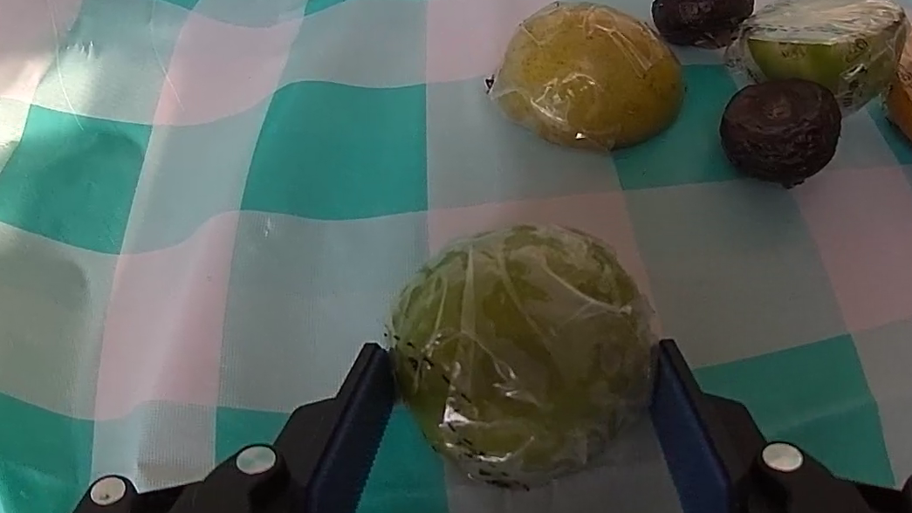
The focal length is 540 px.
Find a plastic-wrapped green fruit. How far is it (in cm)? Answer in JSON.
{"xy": [519, 359], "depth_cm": 9.6}
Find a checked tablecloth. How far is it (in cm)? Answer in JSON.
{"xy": [174, 85], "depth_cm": 17.7}
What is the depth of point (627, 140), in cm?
16.2
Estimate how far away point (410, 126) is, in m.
0.170
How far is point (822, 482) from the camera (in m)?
0.066
